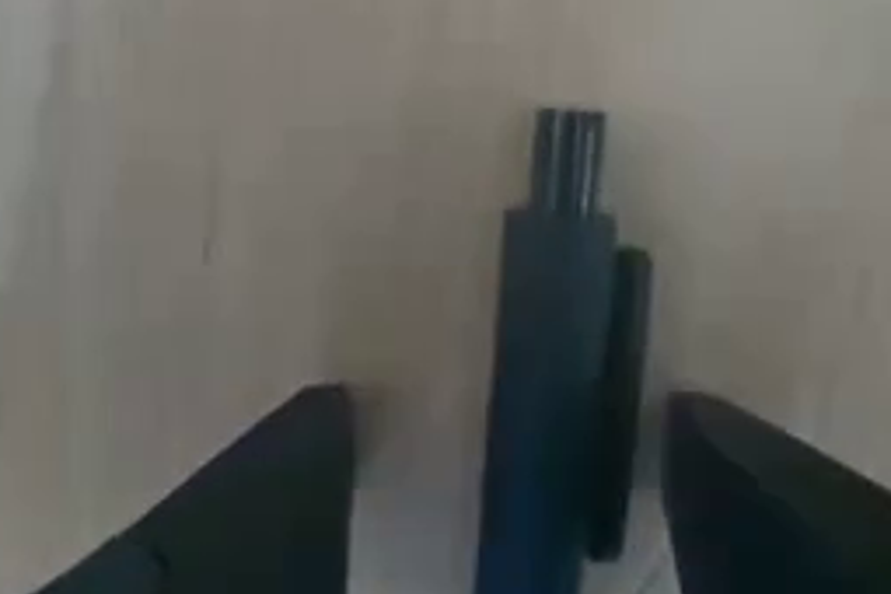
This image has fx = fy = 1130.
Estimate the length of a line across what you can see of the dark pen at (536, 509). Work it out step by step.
Real size ≈ 1.3 cm
Edges: (483, 505), (622, 517)
Size in pixels = sqrt((622 - 483)^2 + (517 - 505)^2) = 140 px
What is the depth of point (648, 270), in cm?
9.8
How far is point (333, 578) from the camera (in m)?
0.104
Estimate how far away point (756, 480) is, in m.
0.085
